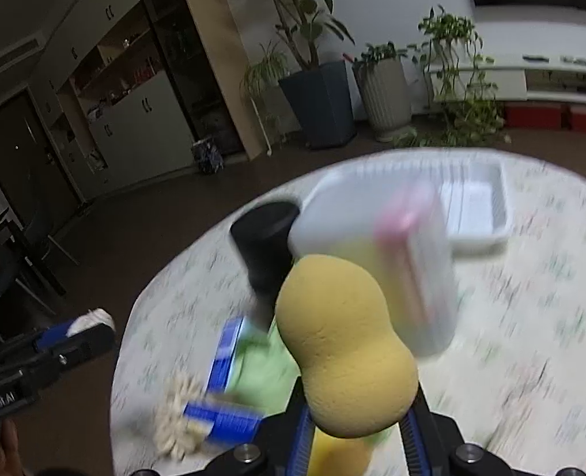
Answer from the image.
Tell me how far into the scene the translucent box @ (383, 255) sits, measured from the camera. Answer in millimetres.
About 217 millimetres from the camera.

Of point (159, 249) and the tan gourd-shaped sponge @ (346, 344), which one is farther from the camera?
Farther: point (159, 249)

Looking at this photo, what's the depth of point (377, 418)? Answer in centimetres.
Point (377, 418) sits about 8.3 centimetres away.

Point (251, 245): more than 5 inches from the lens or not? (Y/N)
Y.

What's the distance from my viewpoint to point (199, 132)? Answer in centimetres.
The depth is 281.0 centimetres.

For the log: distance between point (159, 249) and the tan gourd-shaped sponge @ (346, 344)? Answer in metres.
Just about 2.073 metres.

